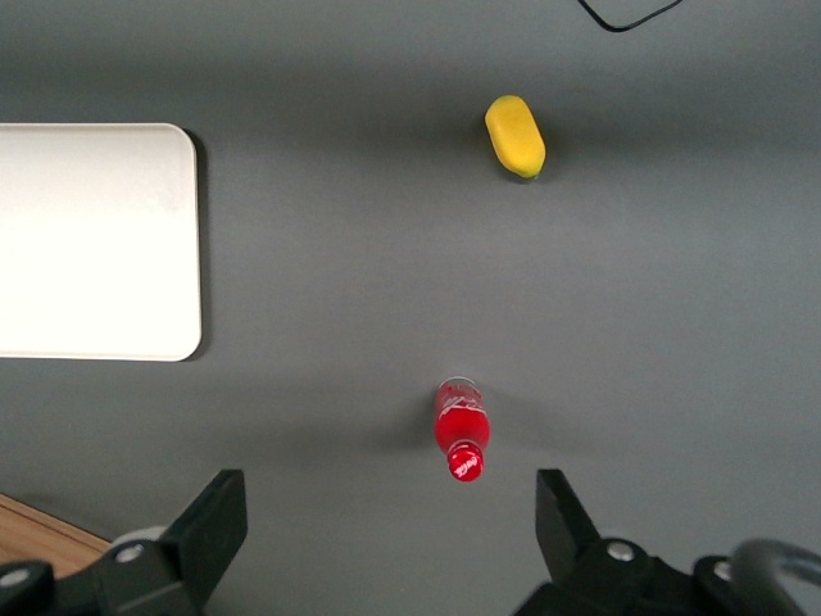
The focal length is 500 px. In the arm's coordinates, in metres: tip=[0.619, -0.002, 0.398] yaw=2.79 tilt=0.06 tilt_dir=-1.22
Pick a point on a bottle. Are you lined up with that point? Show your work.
Bottle: at (463, 426)
Where the gripper would land: (423, 325)
Error right in the image: about 0.036 m
Error up in the image: about -0.073 m
Image right, in the arm's axes = (cos(yaw), sin(yaw)) = (cos(2.79), sin(2.79)) = (-0.939, 0.344)
Image up, in the arm's axes = (-sin(yaw), cos(yaw)) = (-0.344, -0.939)
Move = error right * image right + error up * image up = 0.036 * (-0.939, 0.344) + (-0.073) * (-0.344, -0.939) = (-0.009, 0.081) m
Target = tip + move = (0.619, -0.002) + (-0.009, 0.081) = (0.610, 0.079) m
Length of the move = sqrt((-0.009)^2 + 0.081^2) = 0.081 m
Lined up (within 0.02 m)? 0.081 >= 0.02, so no
